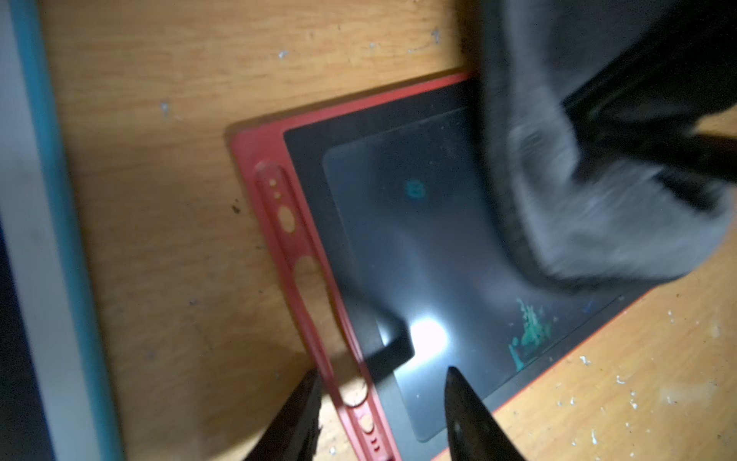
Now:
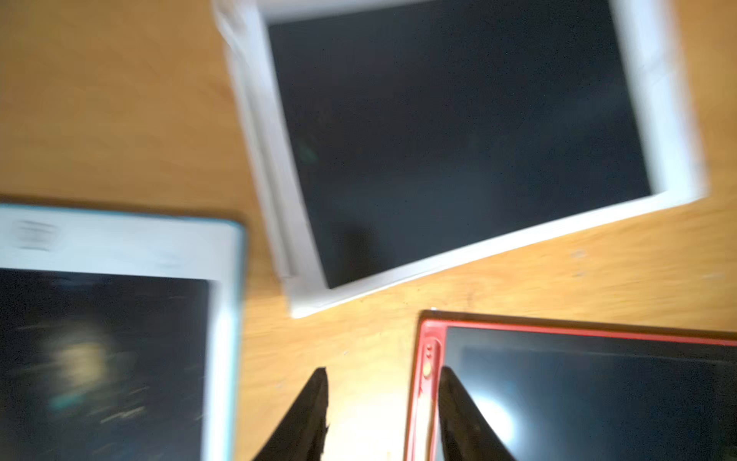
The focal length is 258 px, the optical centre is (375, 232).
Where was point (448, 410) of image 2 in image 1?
on the gripper
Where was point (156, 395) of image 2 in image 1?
out of view
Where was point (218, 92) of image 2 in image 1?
out of view
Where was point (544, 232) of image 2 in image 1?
out of view
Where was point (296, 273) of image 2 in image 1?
out of view
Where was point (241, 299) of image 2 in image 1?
out of view
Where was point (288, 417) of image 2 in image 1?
on the gripper
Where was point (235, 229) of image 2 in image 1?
out of view
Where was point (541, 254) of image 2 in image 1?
out of view
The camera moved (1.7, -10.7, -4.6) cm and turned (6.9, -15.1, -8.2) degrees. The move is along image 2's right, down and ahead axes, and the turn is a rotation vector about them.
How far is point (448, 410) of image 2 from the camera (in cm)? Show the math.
Same point in image 1: it moves with the camera, so can't triangulate
Estimated depth ≈ 6.9 cm
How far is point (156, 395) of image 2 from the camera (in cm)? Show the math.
Same point in image 1: out of view, so can't triangulate
Estimated depth ≈ 12.9 cm
